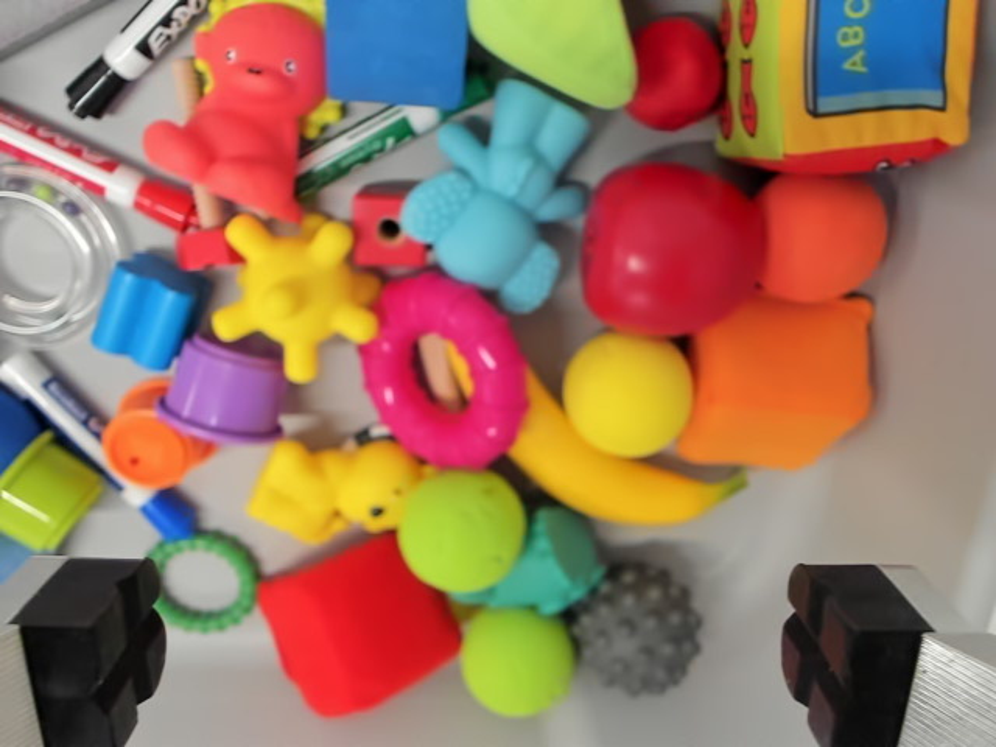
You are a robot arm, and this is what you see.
Comparing the grey spiky ball at (635, 627) and the blue bear at (501, 193), the more distant object is the grey spiky ball.
Of the yellow banana at (615, 475) and the black marker at (133, 47), the one nearer the lens is the black marker.
As far as I can tell, the soft fabric cube at (848, 70) is 29.5 cm from the camera.
A string stretched from the red cube at (355, 623) to the black marker at (133, 47) would measure 28.0 cm.
